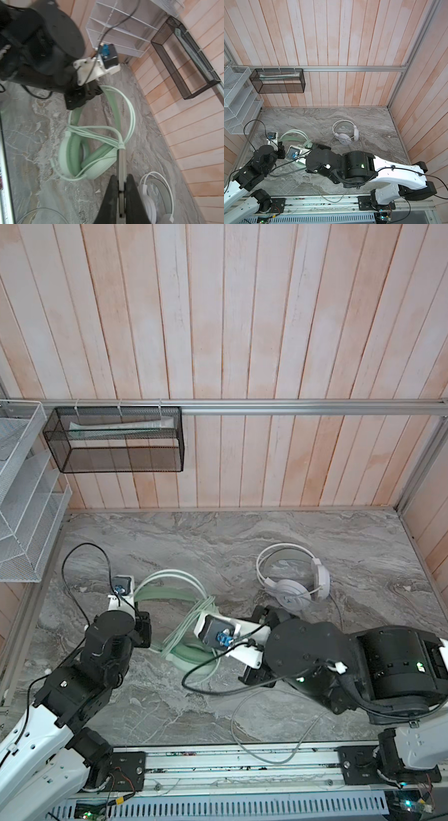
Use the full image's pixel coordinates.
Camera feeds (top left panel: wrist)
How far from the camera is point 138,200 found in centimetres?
6.8

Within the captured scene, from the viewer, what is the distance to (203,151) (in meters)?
0.630

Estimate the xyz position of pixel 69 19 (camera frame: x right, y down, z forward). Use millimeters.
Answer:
(-58, -120, 176)

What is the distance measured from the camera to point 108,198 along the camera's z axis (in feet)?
0.224

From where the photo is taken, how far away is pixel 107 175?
493mm

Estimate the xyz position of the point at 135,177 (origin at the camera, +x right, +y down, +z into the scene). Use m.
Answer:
(0.103, 0.267, 0.546)

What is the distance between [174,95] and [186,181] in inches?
18.75

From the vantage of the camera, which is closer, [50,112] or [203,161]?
[50,112]

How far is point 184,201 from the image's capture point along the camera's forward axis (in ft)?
2.051

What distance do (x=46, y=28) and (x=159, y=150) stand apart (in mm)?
703

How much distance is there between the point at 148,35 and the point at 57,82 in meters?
0.713

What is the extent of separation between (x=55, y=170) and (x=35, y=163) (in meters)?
0.060

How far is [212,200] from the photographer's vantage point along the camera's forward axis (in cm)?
62.3

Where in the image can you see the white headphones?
(150, 204)

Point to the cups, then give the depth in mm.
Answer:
(97, 167), 285 mm

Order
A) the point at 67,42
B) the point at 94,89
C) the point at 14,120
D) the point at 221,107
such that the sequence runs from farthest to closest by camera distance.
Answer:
the point at 221,107 > the point at 14,120 > the point at 94,89 > the point at 67,42

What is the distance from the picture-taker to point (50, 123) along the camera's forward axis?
0.475 m

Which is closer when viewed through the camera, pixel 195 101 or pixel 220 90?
pixel 220 90

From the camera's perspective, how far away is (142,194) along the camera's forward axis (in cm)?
46.7
